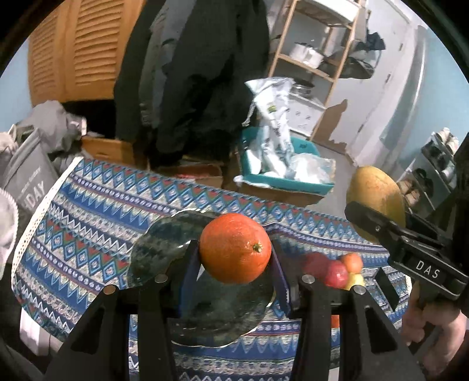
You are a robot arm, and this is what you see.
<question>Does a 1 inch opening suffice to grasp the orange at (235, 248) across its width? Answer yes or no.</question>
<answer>no</answer>
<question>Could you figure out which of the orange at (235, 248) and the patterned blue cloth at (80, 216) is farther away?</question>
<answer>patterned blue cloth</answer>
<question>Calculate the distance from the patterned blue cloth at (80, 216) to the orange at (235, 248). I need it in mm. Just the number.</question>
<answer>387</answer>
